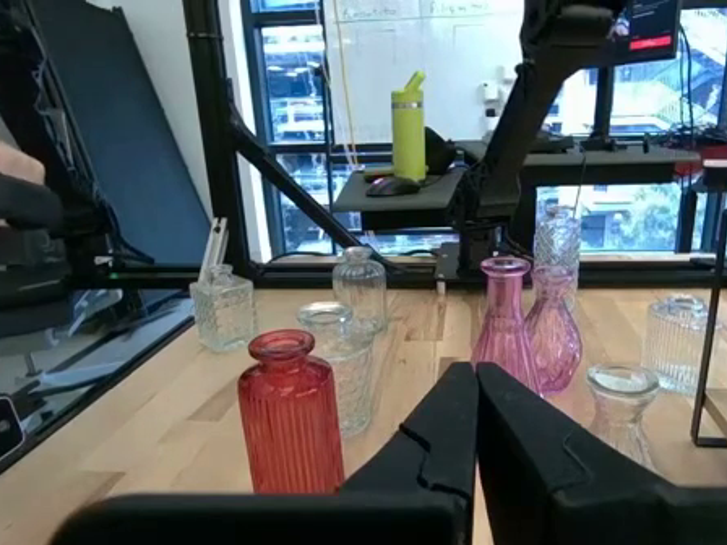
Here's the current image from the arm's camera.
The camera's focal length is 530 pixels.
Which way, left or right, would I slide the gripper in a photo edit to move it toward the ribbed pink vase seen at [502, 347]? right
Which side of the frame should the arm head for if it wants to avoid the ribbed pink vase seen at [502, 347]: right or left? left
